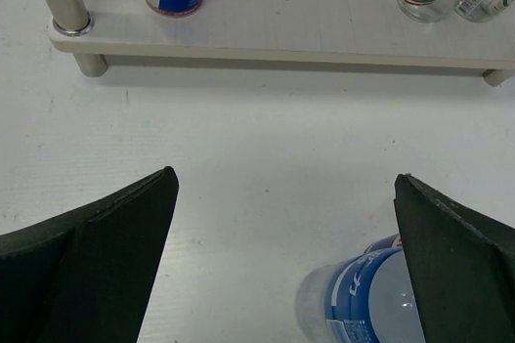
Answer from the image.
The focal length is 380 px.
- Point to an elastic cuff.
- No elastic cuff in view
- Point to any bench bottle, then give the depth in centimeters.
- [365, 314], 19.2 cm
